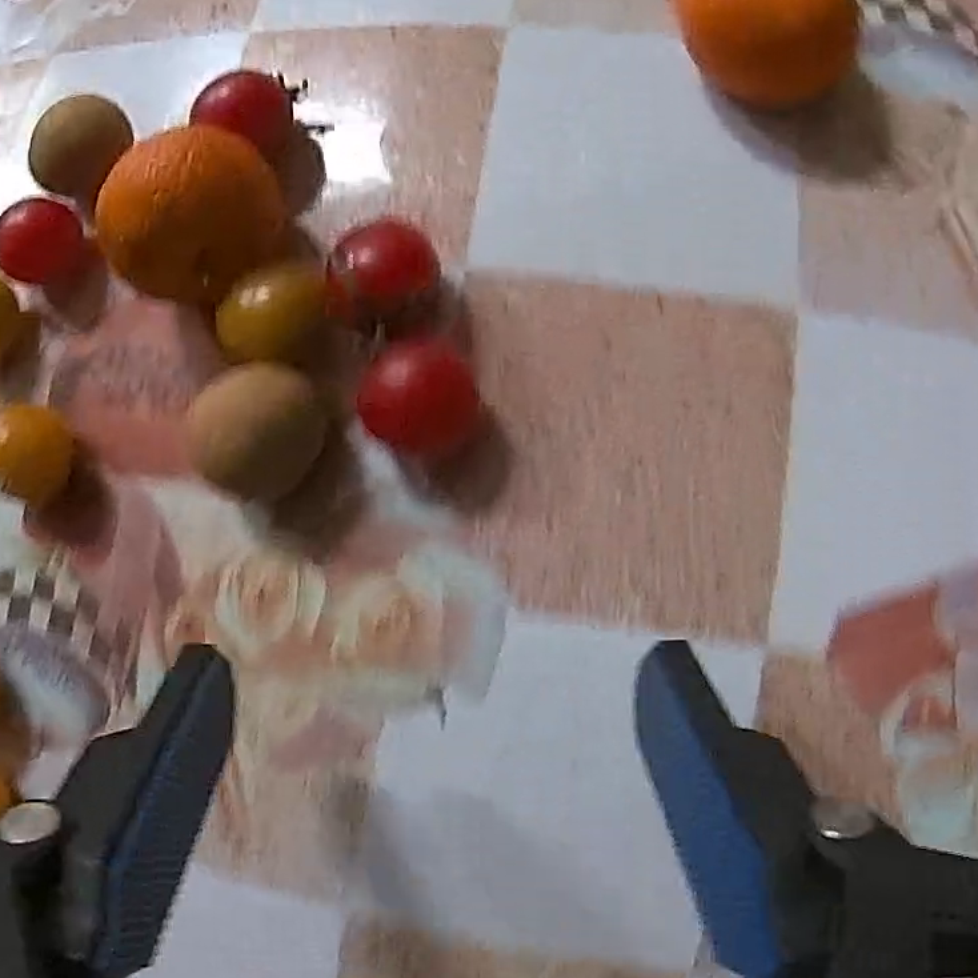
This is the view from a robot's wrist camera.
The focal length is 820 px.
**Horizontally speaking, does the brown fruit located at column 255, row 425 need to move left or right to be in the middle of the image?**
right

**In the photo, does the brown fruit located at column 255, row 425 lie right or left of the red cherry tomato located at column 419, row 401?**
left

**I'm curious, is the red cherry tomato located at column 419, row 401 narrower than 0.008 m?**
no

**Suppose the fingers open to 0.045 m. Is the brown fruit located at column 255, row 425 too wide to slip between them?**
no

